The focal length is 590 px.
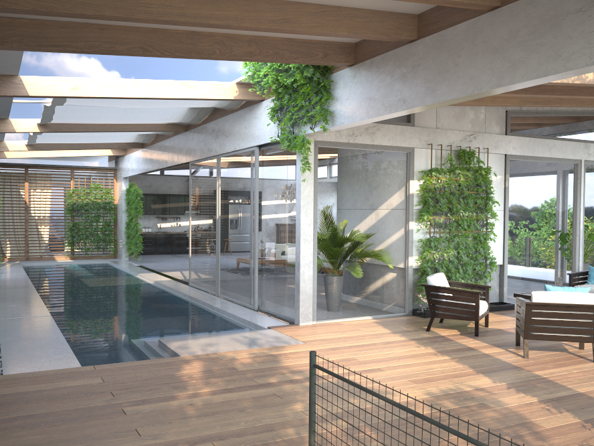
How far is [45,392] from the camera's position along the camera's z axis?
521cm

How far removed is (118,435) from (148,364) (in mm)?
1996

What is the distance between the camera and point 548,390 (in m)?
5.45

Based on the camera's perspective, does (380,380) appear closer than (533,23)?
No

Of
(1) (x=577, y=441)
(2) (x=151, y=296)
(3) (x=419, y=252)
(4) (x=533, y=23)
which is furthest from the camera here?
(2) (x=151, y=296)

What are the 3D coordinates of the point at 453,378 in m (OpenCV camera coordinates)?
(1.54, 1.52, 5.84)

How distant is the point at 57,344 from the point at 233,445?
155 inches

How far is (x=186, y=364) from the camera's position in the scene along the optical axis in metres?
6.23

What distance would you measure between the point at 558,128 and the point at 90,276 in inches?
453

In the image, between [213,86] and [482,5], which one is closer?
[482,5]

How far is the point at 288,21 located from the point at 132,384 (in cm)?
366

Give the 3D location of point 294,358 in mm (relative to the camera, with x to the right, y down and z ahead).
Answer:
(-26, 1497, 6538)

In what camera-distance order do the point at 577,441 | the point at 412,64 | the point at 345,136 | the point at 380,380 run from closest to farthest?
1. the point at 577,441
2. the point at 380,380
3. the point at 412,64
4. the point at 345,136

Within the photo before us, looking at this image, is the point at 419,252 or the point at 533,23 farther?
the point at 419,252

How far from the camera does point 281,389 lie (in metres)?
5.39

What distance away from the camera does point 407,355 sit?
6.76 meters

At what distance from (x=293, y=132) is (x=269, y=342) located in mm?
2955

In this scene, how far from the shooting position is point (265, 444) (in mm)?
4107

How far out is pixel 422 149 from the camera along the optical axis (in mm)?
9480

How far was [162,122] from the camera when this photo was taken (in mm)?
12910

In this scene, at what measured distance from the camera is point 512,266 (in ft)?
34.4

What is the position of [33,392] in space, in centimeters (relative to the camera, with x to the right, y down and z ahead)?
(-233, 150, 522)

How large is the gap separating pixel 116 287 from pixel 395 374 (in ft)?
28.6
